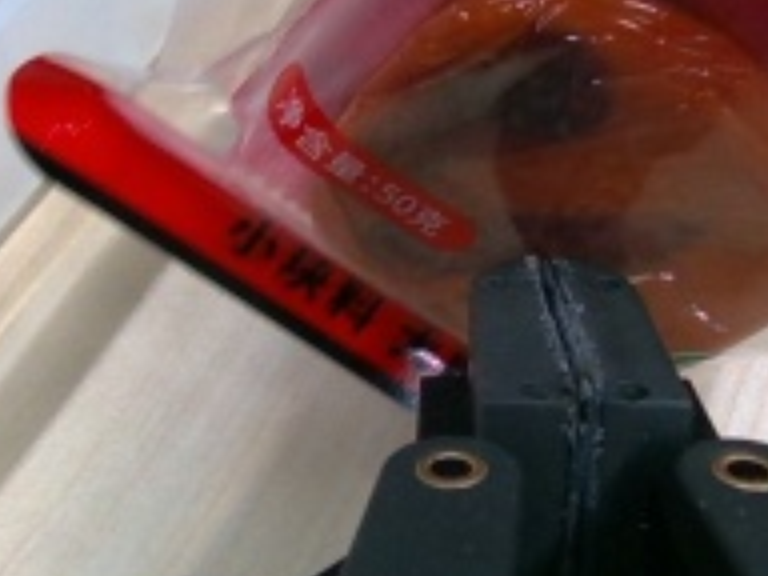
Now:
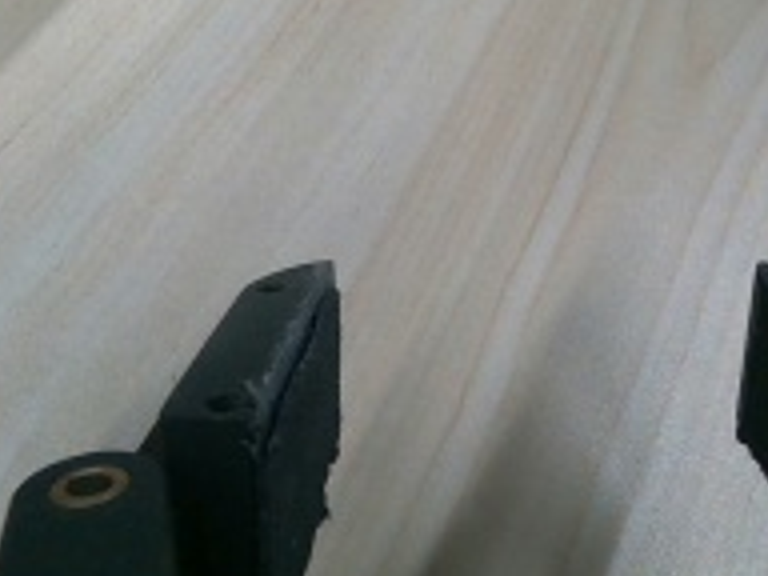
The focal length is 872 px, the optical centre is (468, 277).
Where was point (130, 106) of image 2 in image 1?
[119, 518]
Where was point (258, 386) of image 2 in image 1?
on the gripper
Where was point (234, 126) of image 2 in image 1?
[217, 531]
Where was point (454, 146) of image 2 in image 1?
hidden
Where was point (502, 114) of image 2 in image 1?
hidden
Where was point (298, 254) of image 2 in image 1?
out of view
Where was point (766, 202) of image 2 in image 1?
hidden
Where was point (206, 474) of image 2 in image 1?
on the gripper
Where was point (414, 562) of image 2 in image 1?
out of view
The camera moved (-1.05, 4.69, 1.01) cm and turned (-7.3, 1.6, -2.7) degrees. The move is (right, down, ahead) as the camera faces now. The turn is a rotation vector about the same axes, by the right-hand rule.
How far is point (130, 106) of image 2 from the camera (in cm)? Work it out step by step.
Same point in image 1: (119, 518)
Lens distortion: small
Without the rotation = (119, 518) rotated by (7.3, -1.6, 2.7) degrees = (91, 387)
Disparity in y = 387 - 106 = 281 px
Pixels from centre = 387 - 277 = 110 px
Depth = (focal length * move down - pixels from centre * move ahead) / disparity = (872 * 4.69 - 110 * 1.01) / 281 = (4089.68 - 111.1) / 281 = 3978.58 / 281 = 14.2 cm
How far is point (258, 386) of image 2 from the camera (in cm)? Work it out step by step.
Same point in image 1: it moves with the camera, so can't triangulate
Depth: about 7.3 cm
